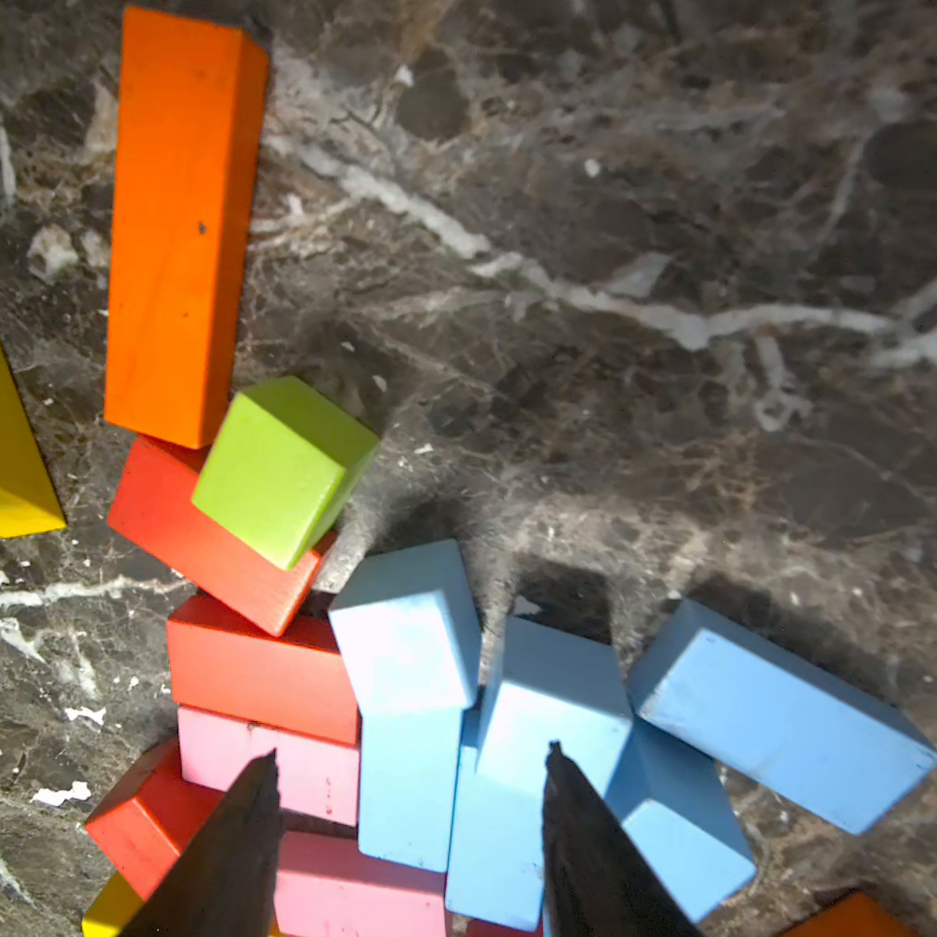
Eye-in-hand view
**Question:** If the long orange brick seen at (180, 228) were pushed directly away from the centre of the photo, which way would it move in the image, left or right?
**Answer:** Left

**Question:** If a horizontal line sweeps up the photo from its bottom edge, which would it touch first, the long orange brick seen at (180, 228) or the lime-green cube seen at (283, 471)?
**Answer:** The lime-green cube

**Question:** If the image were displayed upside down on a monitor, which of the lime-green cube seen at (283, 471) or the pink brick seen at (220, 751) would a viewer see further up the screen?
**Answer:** The pink brick

